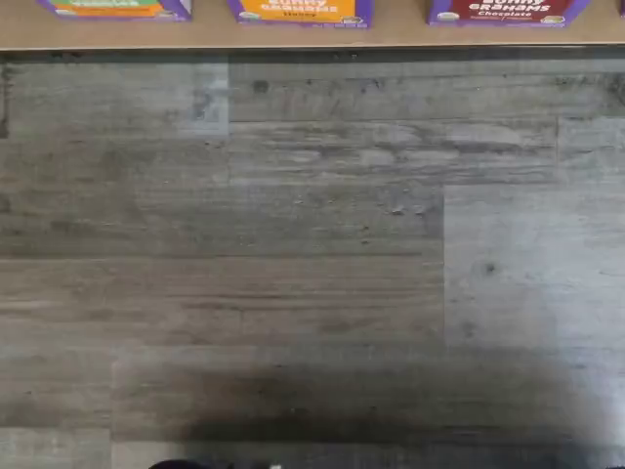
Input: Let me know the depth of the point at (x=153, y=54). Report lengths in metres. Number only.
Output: 0.689
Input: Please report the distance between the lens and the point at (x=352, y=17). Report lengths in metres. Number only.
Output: 0.572
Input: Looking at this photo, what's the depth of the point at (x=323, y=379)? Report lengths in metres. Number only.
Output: 0.683
